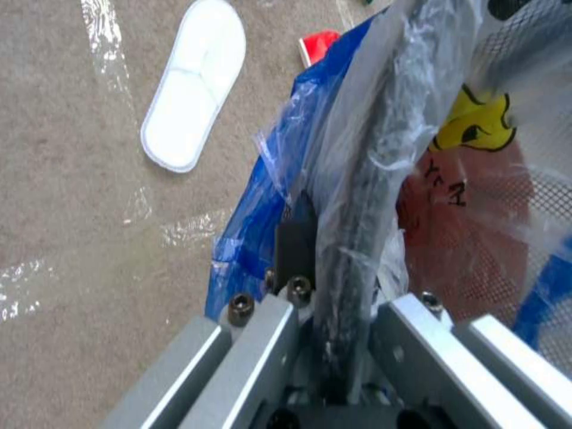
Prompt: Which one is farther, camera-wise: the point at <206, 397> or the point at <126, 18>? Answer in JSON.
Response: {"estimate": "point at <126, 18>"}

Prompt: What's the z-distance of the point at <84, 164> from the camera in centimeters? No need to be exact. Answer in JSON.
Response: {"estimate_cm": 37}

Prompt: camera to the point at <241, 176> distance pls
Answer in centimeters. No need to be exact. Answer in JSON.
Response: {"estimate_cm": 49}

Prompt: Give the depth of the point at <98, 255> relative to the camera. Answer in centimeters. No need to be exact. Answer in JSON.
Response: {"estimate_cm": 36}

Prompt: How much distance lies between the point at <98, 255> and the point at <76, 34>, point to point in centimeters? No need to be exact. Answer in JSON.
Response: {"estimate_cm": 23}

